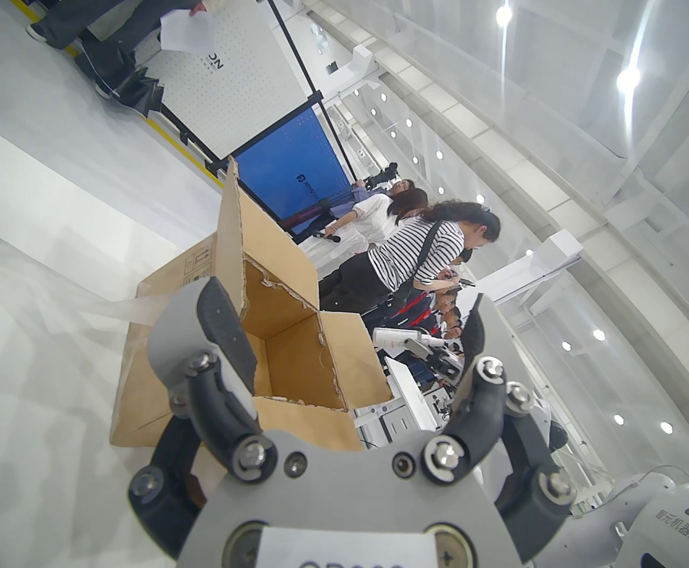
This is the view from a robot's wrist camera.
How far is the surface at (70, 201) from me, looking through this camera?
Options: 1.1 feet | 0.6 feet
1.1 feet
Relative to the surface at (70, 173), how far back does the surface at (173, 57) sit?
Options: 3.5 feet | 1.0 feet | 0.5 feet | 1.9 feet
1.9 feet
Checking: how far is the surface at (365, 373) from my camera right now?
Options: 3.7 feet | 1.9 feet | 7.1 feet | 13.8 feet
1.9 feet
